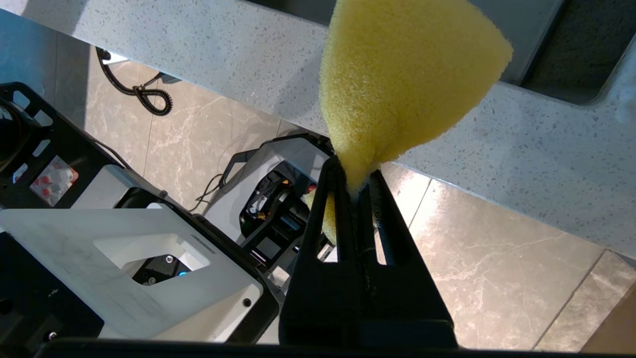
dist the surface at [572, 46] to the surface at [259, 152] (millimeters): 938
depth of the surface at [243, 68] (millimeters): 357
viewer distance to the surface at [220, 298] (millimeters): 343
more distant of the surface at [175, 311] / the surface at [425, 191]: surface at [425, 191]
